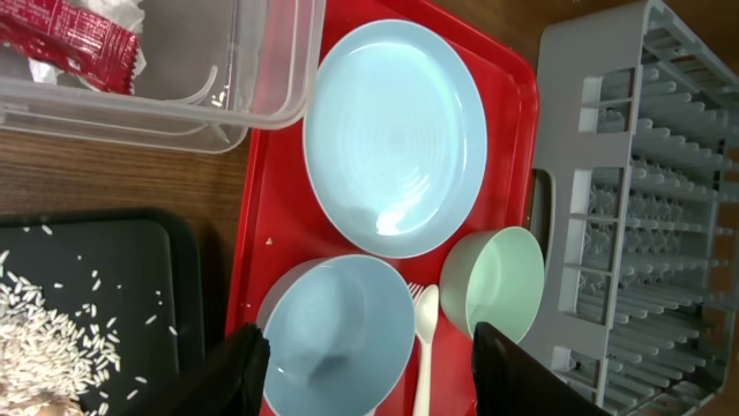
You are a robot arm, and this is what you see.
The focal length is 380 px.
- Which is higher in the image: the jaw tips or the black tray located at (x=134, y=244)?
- the black tray located at (x=134, y=244)
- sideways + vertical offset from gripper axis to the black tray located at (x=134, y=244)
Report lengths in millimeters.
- left by 136 mm / down by 41 mm
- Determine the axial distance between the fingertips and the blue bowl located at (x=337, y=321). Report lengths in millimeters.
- 153 mm
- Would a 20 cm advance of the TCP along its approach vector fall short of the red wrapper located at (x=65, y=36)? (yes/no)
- no
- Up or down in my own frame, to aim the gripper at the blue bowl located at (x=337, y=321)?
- down
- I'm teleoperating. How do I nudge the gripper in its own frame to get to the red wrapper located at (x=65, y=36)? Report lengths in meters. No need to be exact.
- left by 0.12 m / up by 0.07 m / forward by 0.09 m
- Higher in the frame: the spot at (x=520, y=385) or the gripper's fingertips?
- the gripper's fingertips
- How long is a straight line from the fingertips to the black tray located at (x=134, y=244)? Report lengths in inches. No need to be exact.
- 7 in
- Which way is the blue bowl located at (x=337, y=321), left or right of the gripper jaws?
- left
